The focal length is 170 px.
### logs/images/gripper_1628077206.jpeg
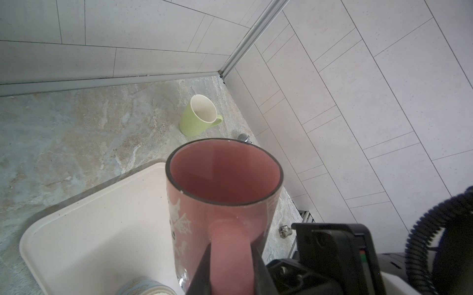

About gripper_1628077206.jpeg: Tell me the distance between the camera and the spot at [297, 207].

31.5 inches

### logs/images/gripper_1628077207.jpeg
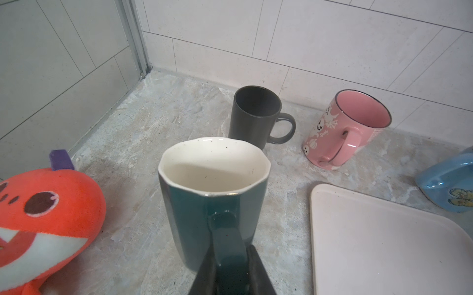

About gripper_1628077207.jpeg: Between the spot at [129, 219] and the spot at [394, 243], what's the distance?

16.0 inches

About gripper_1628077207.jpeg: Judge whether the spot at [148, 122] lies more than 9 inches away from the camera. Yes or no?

yes

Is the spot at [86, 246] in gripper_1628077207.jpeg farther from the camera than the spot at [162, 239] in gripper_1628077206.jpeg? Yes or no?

no

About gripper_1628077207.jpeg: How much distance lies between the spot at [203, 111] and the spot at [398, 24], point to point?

16.2 inches

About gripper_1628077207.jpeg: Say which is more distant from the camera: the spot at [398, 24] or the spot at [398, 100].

the spot at [398, 100]

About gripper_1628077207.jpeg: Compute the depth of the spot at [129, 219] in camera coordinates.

9.3 inches

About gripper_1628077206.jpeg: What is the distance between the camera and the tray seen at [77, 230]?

11.2 inches

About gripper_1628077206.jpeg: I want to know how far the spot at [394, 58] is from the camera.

17.8 inches

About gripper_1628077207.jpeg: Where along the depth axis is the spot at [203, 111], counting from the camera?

14.9 inches

